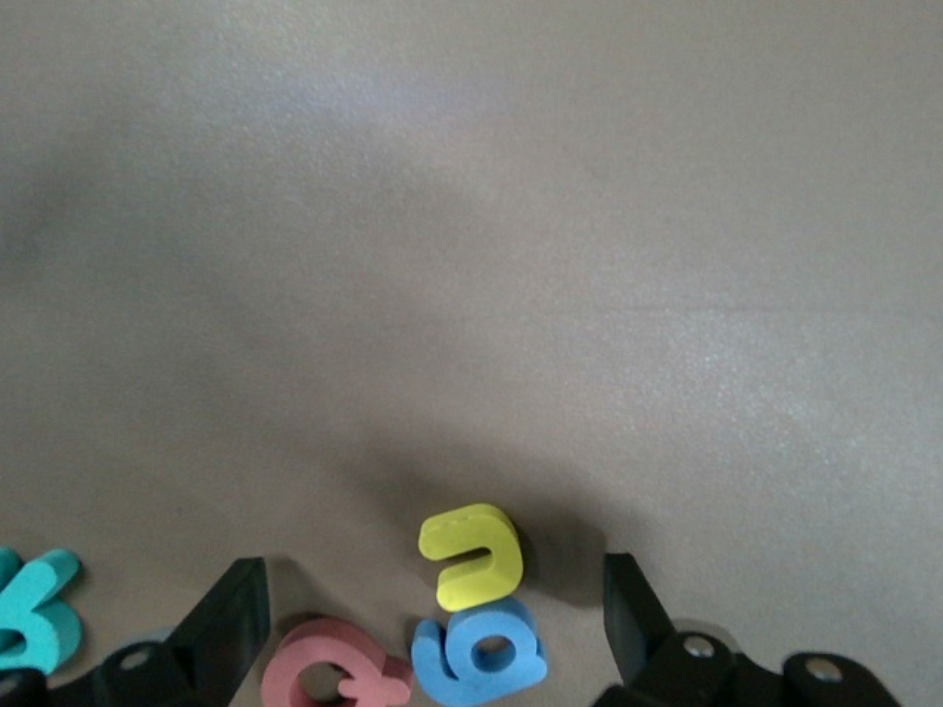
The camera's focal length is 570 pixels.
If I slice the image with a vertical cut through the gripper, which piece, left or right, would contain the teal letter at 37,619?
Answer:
left
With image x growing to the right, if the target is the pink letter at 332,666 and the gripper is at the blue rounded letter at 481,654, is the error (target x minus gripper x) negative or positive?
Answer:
negative
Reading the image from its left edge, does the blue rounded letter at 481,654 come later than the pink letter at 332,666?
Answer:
yes
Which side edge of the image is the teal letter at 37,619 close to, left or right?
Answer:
left
